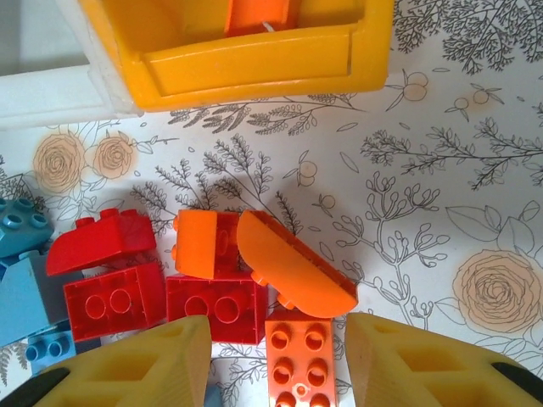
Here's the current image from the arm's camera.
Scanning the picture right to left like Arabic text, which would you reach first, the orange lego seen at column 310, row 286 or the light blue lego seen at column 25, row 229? the orange lego
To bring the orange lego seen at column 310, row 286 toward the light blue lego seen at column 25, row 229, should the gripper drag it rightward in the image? no
